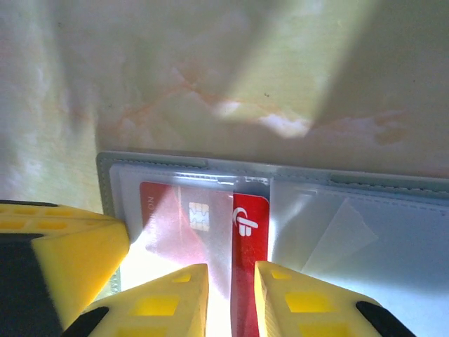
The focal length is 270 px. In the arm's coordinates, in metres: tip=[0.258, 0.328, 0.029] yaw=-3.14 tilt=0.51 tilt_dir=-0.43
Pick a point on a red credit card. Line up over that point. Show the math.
Red credit card: at (251, 208)
Going straight down, the gripper lands at: (243, 260)
Error right in the picture ≈ 0.003 m
Error up in the picture ≈ 0.021 m
Picture right, in the arm's axes = (cos(yaw), sin(yaw)) = (cos(-3.14), sin(-3.14)) = (-1.000, -0.002)
Picture up, in the arm's axes = (-sin(yaw), cos(yaw)) = (0.002, -1.000)
Move = error right × picture right + error up × picture up = 0.003 × (-1.000, -0.002) + 0.021 × (0.002, -1.000) = (-0.003, -0.021) m
New position = tip + move = (0.258, 0.328) + (-0.003, -0.021) = (0.255, 0.307) m
Distance to move = √((-0.003)² + (-0.021)²) = 0.021 m
Lined up before moving (within 0.02 m)? 0.021 ≥ 0.02, so no
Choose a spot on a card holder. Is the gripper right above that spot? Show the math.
Card holder: at (368, 233)
Going straight down, the gripper lands at: (243, 260)
Error right in the picture ≈ 0.040 m
Error up in the picture ≈ 0.018 m
Picture right, in the arm's axes = (cos(yaw), sin(yaw)) = (cos(-3.14), sin(-3.14)) = (-1.000, -0.002)
Picture up, in the arm's axes = (-sin(yaw), cos(yaw)) = (0.002, -1.000)
Move = error right × picture right + error up × picture up = 0.040 × (-1.000, -0.002) + 0.018 × (0.002, -1.000) = (-0.040, -0.018) m
New position = tip + move = (0.258, 0.328) + (-0.040, -0.018) = (0.218, 0.310) m
Distance to move = √((-0.040)² + (-0.018)²) = 0.044 m
Lined up (within 0.02 m)? 0.044 ≥ 0.02, so no
